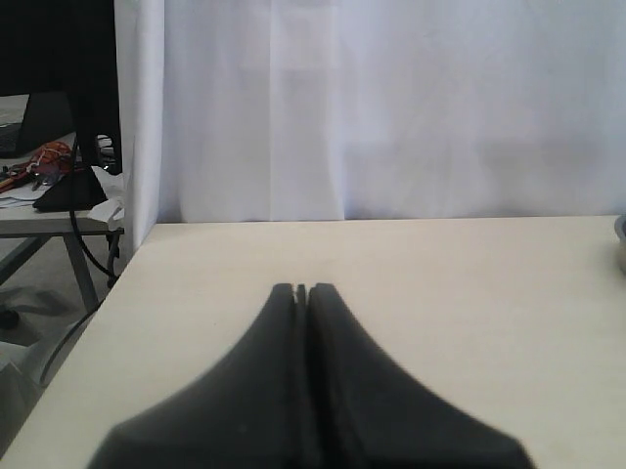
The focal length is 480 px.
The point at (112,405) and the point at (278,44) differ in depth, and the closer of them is the point at (112,405).
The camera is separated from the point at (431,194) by 68.3 cm.
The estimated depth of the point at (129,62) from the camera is 61.1 cm.
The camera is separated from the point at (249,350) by 8.3 cm.
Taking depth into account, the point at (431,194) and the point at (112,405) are 47.6 cm apart.
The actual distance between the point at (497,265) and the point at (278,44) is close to 37.7 cm.
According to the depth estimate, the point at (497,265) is 56.1 cm from the camera.
